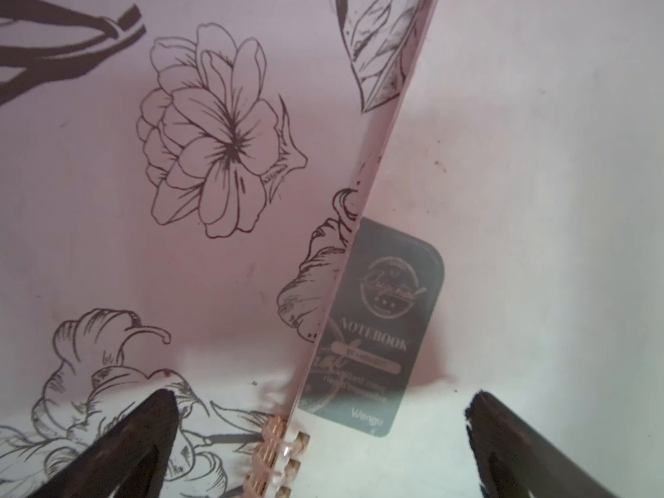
Compute the distance along the gripper's forward axis from the finger tips to the notebook at pixel 149,126. I need it in centimetres. Use a full sentence.
Projected onto the approach axis, the distance from the fingertips to the notebook at pixel 149,126 comes to 4.0 centimeters.
Horizontal alignment with the dark grey label requires moving which way, left or right? Use a full sentence.
In the photo, the dark grey label is found to the right of the gripper.
In this wrist-cam shot, is the notebook at pixel 149,126 right of the fingers? Reply YES or NO.
NO
